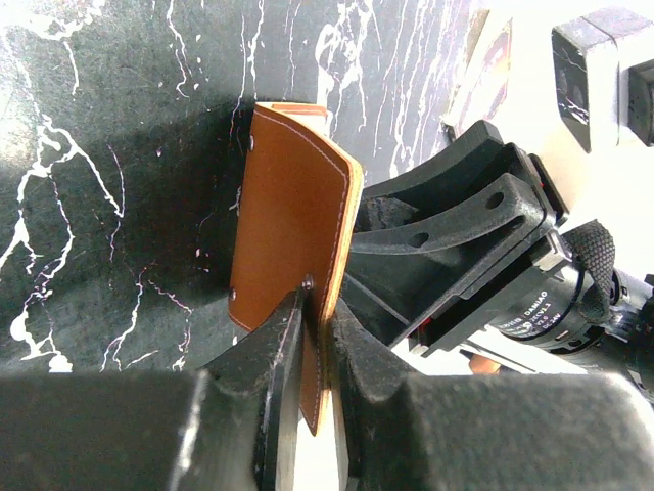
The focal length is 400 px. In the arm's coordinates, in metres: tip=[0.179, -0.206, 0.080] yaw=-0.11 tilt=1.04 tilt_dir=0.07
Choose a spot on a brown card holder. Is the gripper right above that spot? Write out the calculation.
Brown card holder: pixel (302, 184)
Where the gripper would land: (186, 240)
Error right in the image ~ 0.018 m
Error up in the image ~ 0.034 m
Image right, in the arm's axes = (cos(yaw), sin(yaw)) = (cos(-0.11), sin(-0.11)) = (0.994, -0.110)
Image up, in the arm's axes = (-sin(yaw), cos(yaw)) = (0.110, 0.994)
Move = error right * image right + error up * image up = 0.018 * (0.994, -0.110) + 0.034 * (0.110, 0.994) = (0.022, 0.032) m
Target = tip + move = (0.179, -0.206) + (0.022, 0.032) = (0.201, -0.174) m
Distance to move = sqrt(0.022**2 + 0.032**2) = 0.039 m
Lined up (within 0.02 m)? 0.039 >= 0.02, so no
